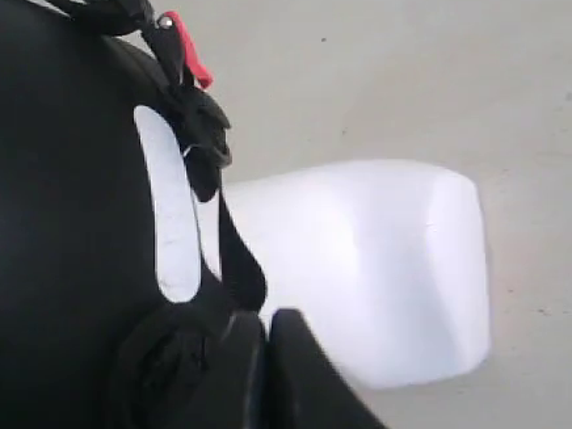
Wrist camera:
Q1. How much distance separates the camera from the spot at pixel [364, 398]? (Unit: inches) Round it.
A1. I'd estimate 18 inches.

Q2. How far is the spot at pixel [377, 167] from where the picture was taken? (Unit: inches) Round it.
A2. Roughly 15 inches.

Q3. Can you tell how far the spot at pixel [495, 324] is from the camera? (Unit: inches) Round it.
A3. Roughly 16 inches from the viewpoint.

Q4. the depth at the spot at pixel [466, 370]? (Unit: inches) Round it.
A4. It's 15 inches away.

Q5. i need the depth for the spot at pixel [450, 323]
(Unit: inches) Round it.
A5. 14 inches.

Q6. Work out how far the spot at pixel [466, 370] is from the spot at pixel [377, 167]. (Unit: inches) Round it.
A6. Just about 5 inches.

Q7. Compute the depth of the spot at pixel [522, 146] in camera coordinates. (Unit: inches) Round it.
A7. It's roughly 15 inches from the lens.

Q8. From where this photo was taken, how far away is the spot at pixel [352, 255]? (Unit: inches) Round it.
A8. I'd say 15 inches.

